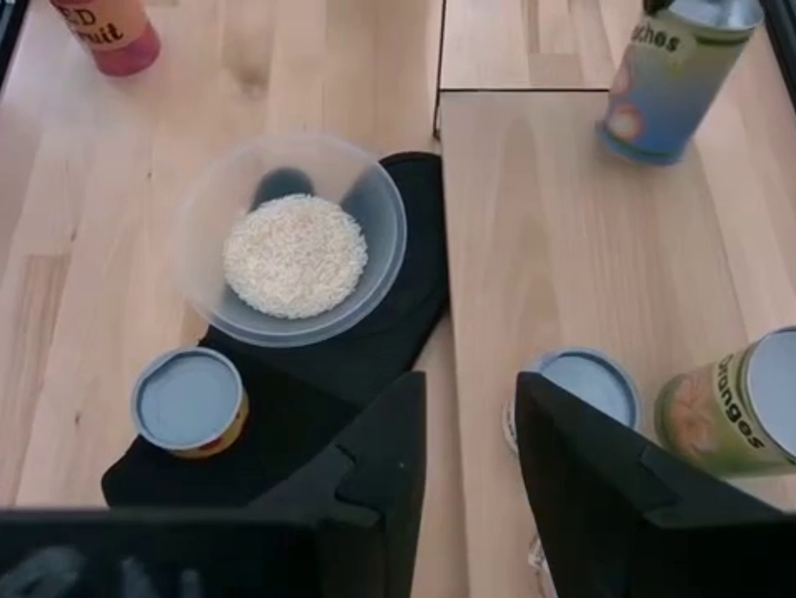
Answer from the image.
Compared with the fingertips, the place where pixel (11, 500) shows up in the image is lower.
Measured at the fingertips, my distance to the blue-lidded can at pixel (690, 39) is 0.299 m.
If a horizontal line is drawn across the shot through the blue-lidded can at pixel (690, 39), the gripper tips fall below it.
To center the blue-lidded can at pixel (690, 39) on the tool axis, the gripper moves 0.145 m right and 0.087 m up.
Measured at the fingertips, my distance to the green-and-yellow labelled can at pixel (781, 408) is 0.215 m.
